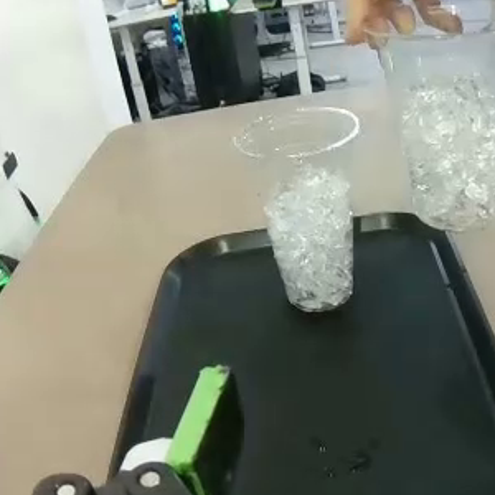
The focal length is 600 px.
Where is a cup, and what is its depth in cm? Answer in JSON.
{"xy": [301, 142], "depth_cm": 42.8}
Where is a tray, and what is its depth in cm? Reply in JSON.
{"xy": [388, 431], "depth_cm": 34.8}
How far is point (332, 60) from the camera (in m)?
4.459
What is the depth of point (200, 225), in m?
0.627
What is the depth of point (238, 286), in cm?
51.1
